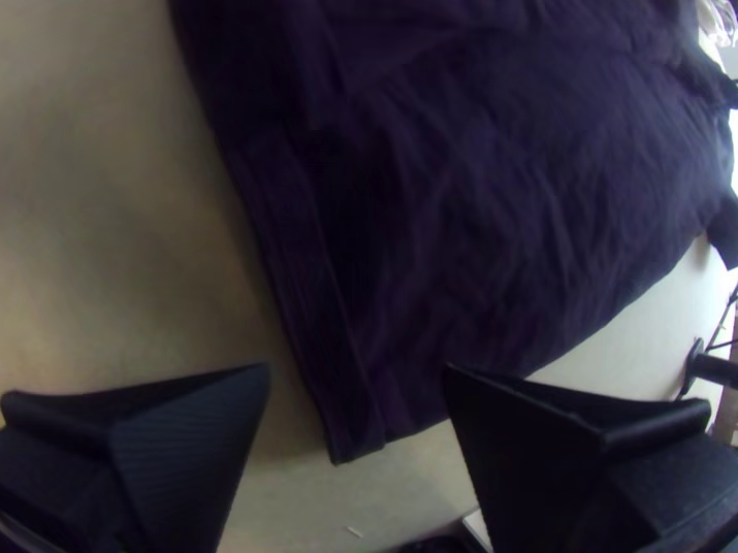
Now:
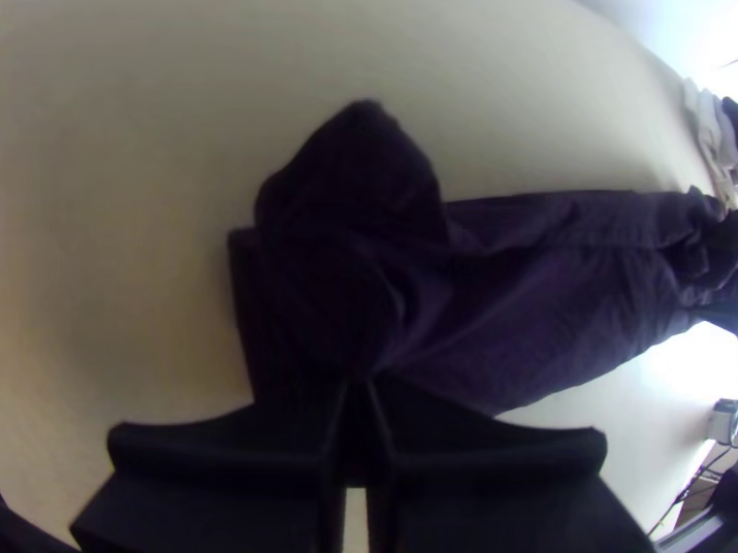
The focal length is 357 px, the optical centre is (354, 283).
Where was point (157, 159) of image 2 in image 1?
out of view
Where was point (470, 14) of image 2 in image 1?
out of view
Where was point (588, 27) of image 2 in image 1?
out of view
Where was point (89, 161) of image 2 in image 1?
out of view
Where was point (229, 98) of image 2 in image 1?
out of view
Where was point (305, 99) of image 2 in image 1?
out of view
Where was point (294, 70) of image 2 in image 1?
out of view
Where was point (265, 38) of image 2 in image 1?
out of view
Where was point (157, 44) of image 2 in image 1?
out of view
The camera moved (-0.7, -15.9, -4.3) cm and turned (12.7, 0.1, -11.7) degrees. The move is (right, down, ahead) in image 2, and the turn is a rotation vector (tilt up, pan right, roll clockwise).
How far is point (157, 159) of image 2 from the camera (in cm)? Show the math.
Match in image 1: out of view, so can't triangulate
Depth by eye ≈ 15.7 cm
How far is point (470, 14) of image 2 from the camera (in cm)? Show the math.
Match in image 1: out of view, so can't triangulate
Depth by eye ≈ 22.3 cm
